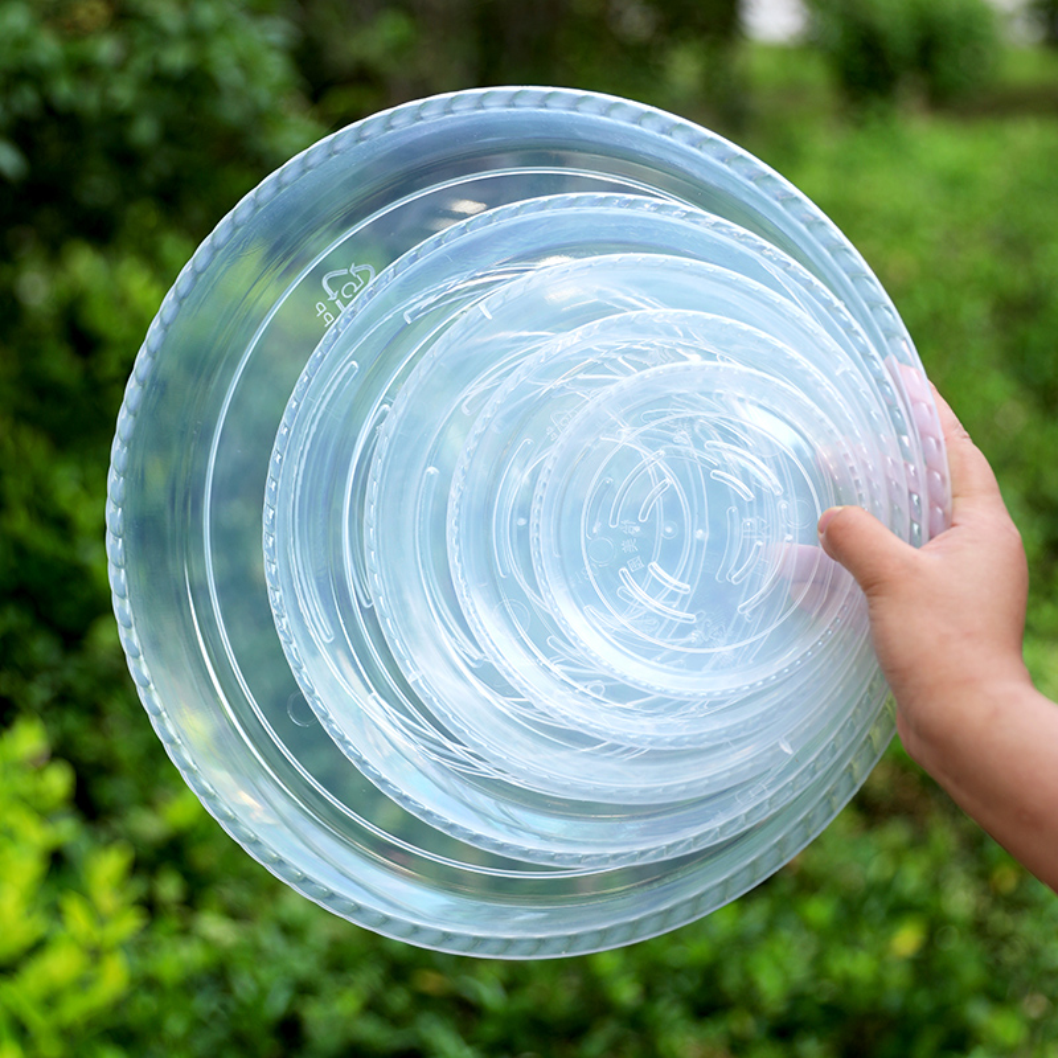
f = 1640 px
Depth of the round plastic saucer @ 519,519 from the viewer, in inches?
26.4 in
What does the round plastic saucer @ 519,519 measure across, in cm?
34.5 cm
